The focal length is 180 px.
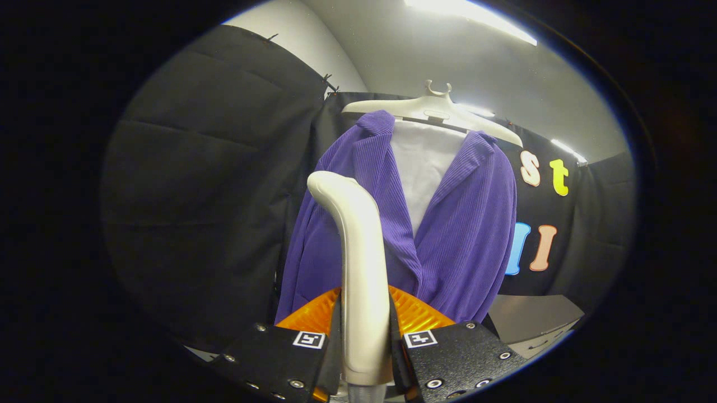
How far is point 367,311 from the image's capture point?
9.0 centimetres

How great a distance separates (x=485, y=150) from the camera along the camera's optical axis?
0.224 metres

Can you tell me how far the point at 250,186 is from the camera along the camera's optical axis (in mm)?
682

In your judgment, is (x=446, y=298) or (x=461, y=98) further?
(x=461, y=98)

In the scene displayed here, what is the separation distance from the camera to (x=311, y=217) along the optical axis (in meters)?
0.287

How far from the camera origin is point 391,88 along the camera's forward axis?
2429mm

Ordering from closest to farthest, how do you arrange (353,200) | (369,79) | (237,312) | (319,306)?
(319,306), (353,200), (237,312), (369,79)

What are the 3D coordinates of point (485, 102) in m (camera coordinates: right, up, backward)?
(1.842, 1.843, -1.852)

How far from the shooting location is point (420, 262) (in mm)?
237

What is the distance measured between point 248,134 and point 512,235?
36.55 inches

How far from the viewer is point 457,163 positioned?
9.29 inches

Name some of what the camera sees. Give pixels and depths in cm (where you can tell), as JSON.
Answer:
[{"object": "white shirt", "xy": [423, 162], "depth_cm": 28.0}, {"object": "pale hanger", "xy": [434, 106]}, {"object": "purple jacket", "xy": [465, 235], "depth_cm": 22.6}, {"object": "garment steamer", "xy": [358, 263], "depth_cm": 11.3}]

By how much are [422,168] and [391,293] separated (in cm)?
22.9

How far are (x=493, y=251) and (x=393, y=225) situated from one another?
0.166 meters

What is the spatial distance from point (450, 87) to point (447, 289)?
1.423 feet

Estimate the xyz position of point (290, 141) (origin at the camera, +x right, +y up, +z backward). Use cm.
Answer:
(-37.3, 39.0, -81.8)

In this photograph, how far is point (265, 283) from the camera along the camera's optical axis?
742 millimetres

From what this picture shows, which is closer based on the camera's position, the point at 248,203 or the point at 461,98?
the point at 248,203
